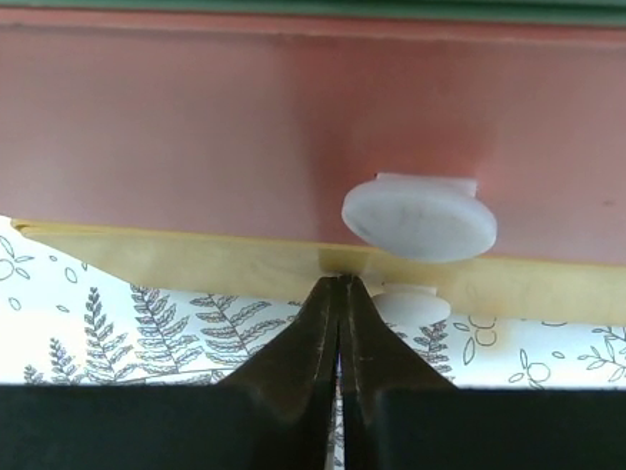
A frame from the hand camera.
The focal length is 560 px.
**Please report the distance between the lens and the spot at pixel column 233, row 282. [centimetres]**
17.8

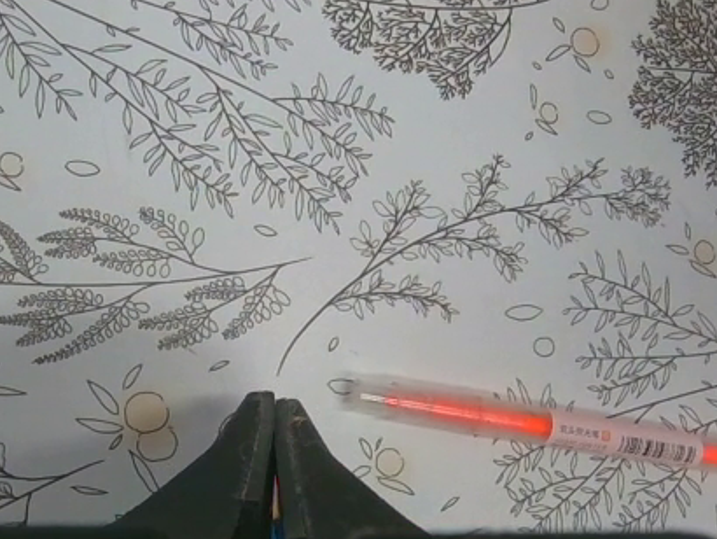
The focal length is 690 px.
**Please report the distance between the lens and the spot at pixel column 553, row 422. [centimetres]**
18.4

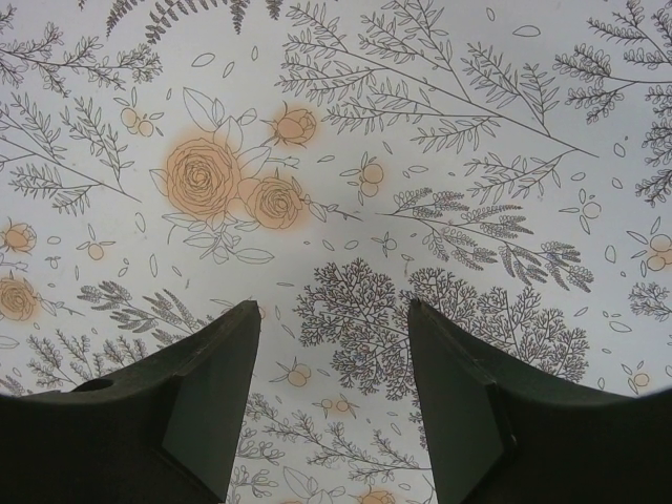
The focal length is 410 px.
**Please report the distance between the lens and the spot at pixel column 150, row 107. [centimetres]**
21.0

